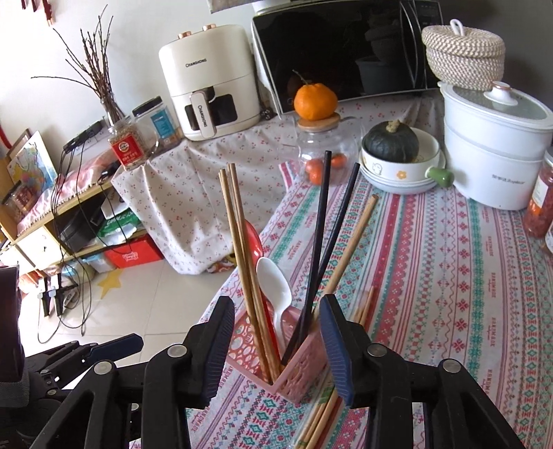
Is the camera closer to the surface at 60,255 than to the surface at 213,178? Write 1 for yes and 0 for no.
0
depth from camera for the surface at 206,162
Measure in cm. Leave out the unit.
66.6
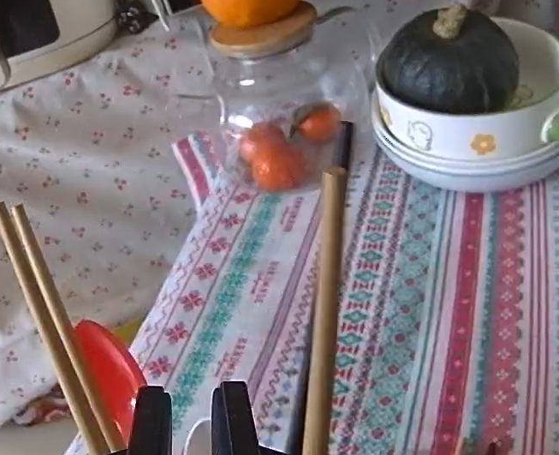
Is the camera closer to the surface at 229,36 than to the surface at 351,358? Write 1 for yes and 0 for no.
0
depth from camera for the surface at 161,427
Measure in cm. Leave out the unit.
10.6
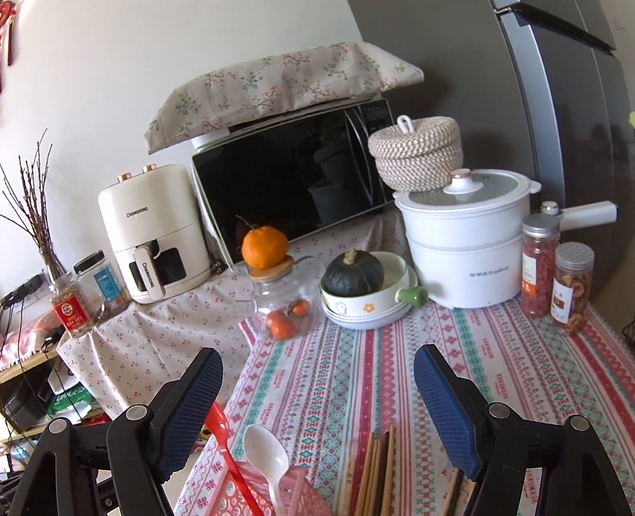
Is the camera closer to the surface at 202,108 than to the surface at 274,394? Write 1 for yes and 0 for no.
0
depth from camera for the surface at 218,174
Measure in cm. Leave out the unit.
56.4
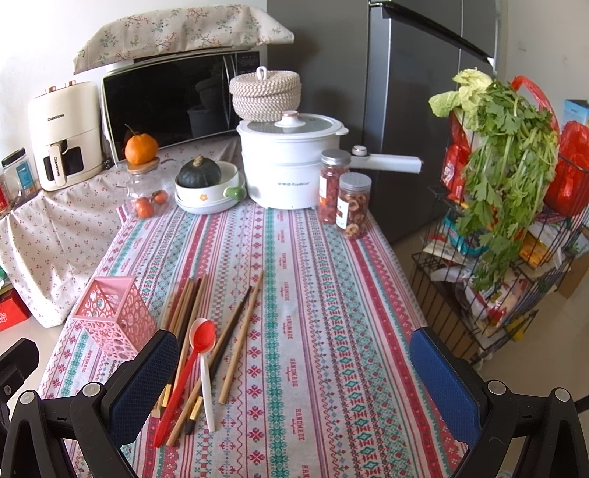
Is the camera closer to the surface at 164,36 than to the surface at 411,226? Write 1 for yes and 0 for no.
1
depth from camera for the surface at 314,296
Measure in cm. Leave out the unit.
42.2
